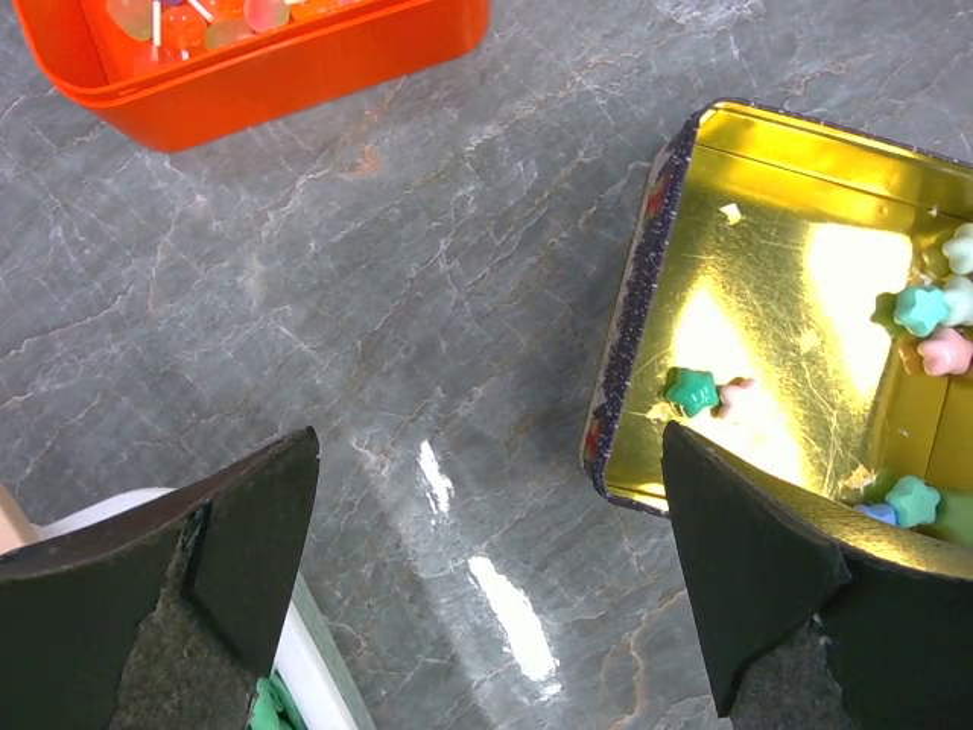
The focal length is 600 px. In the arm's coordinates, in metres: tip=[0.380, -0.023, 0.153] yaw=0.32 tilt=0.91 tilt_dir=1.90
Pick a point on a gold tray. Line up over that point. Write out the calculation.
Gold tray: at (785, 219)
Spot straight below the gripper: (493, 415)
Gap right in the image: about 0.142 m
Gap up in the image: about 0.095 m
Image right, in the arm's axes = (cos(yaw), sin(yaw)) = (cos(0.32), sin(0.32)) = (0.949, 0.315)
Image up, in the arm's axes = (-sin(yaw), cos(yaw)) = (-0.315, 0.949)
Move = gap right * image right + gap up * image up = 0.142 * (0.949, 0.315) + 0.095 * (-0.315, 0.949) = (0.105, 0.135) m
Target = tip + move = (0.380, -0.023) + (0.105, 0.135) = (0.485, 0.112) m
Length of the move = sqrt(0.105^2 + 0.135^2) = 0.171 m
Lined up already (within 0.02 m)? 0.171 >= 0.02, so no
